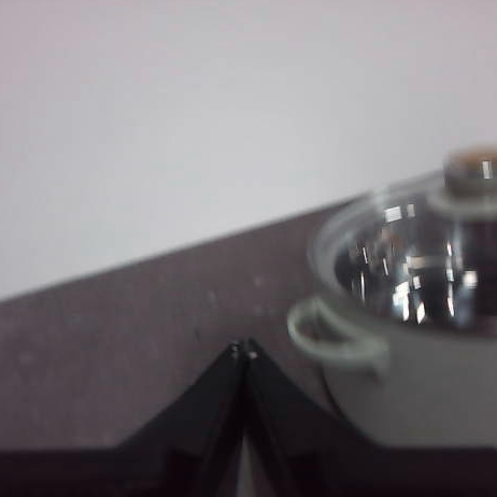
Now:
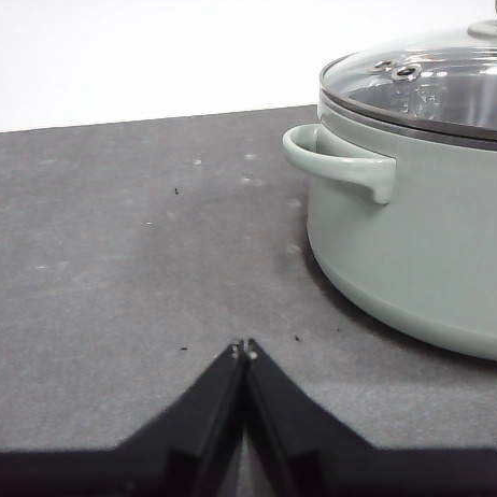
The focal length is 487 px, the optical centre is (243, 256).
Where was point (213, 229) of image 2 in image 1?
hidden
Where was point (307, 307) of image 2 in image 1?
hidden
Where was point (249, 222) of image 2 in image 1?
hidden
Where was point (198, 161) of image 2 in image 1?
[212, 296]
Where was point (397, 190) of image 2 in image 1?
[392, 367]
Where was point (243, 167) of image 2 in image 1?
[254, 295]
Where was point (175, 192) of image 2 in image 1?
[195, 335]
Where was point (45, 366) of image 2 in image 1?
out of view
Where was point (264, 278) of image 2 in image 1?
hidden
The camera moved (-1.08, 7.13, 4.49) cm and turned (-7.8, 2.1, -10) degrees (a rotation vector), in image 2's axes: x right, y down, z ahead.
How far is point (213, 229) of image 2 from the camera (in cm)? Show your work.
Match in image 1: hidden, so can't triangulate
Depth ≈ 44.5 cm
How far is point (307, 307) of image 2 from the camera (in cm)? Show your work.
Match in image 1: hidden, so can't triangulate
Depth ≈ 34.1 cm
